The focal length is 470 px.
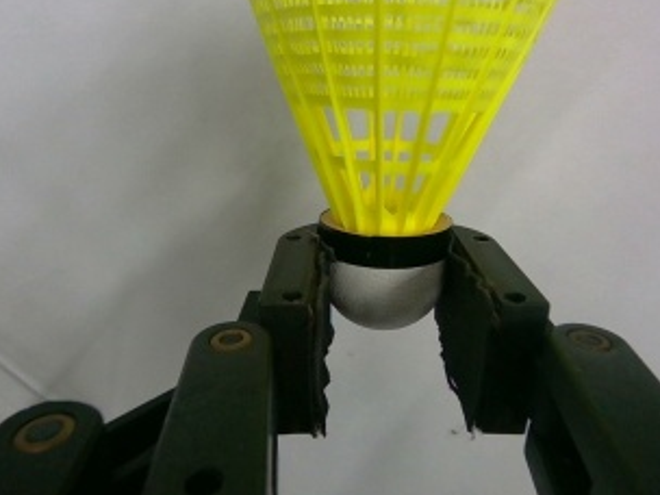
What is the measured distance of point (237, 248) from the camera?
0.15 meters

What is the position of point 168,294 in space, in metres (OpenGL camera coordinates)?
(-0.052, -0.015, -0.154)

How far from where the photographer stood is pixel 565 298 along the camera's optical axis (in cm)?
16.8

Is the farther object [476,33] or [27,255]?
[27,255]

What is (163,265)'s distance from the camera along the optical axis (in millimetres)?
153

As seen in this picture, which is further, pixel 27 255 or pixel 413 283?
pixel 27 255

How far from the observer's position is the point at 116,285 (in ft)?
0.50

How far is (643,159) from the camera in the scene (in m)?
0.17

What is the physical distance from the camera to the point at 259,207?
0.15 metres

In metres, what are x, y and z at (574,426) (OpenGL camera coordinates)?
(0.031, -0.022, -0.058)

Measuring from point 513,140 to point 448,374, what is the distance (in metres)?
0.10

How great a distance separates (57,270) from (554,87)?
0.580ft

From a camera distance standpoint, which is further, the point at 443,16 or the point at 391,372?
the point at 391,372

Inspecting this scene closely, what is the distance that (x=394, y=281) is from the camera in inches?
3.32

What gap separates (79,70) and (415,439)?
0.542ft

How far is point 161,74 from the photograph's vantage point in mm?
149

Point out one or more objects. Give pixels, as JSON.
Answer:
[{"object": "shuttlecock", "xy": [389, 153]}]
